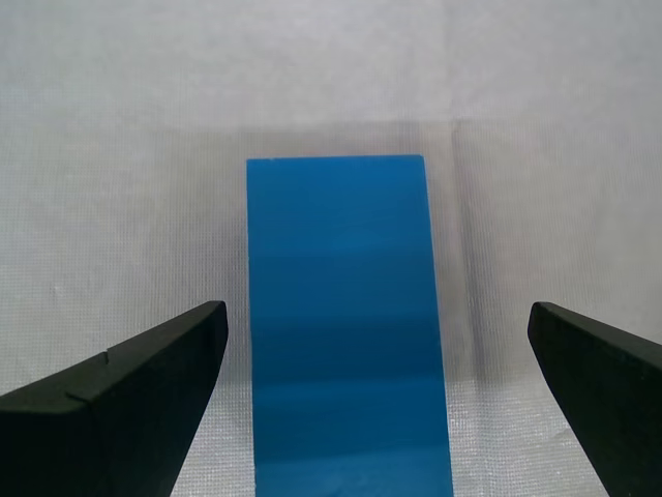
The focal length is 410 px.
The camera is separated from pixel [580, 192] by 5.5 inches.
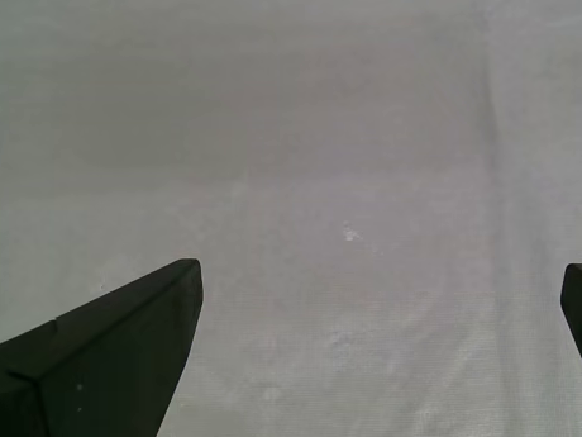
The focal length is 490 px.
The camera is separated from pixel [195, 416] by 9.4 inches.
